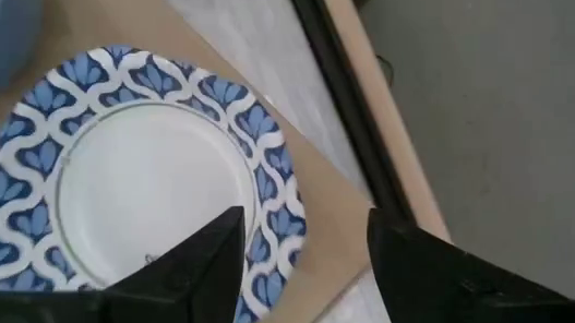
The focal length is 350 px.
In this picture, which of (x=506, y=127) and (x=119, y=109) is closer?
(x=119, y=109)

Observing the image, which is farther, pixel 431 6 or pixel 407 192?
pixel 431 6

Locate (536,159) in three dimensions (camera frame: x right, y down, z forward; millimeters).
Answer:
(885, -6, 1283)

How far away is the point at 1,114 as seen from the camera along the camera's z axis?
0.786 feet

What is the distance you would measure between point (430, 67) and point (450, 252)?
1320 mm

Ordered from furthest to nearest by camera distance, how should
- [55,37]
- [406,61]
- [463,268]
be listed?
[406,61] → [55,37] → [463,268]

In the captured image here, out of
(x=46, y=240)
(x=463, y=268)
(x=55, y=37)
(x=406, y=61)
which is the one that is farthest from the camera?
(x=406, y=61)

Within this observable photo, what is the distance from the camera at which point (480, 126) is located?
1267mm

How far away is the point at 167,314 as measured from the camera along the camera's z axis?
1.94 inches

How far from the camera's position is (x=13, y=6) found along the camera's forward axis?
180mm

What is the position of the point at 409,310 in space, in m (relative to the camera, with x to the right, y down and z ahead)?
(0.027, 0.033, 0.080)

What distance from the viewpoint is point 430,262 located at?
0.071 m

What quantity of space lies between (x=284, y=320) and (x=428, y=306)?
0.195m

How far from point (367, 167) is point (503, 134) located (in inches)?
47.69

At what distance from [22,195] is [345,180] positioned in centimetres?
19.9

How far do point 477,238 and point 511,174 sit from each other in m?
0.259

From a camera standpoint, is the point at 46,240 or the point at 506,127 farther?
the point at 506,127

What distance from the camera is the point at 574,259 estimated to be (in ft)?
4.202

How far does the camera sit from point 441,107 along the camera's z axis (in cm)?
125.7

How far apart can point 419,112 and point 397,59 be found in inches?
7.97

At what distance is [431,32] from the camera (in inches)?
49.70

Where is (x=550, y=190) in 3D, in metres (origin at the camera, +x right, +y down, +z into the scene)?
(0.936, 0.103, 1.285)

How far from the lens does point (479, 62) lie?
50.14 inches
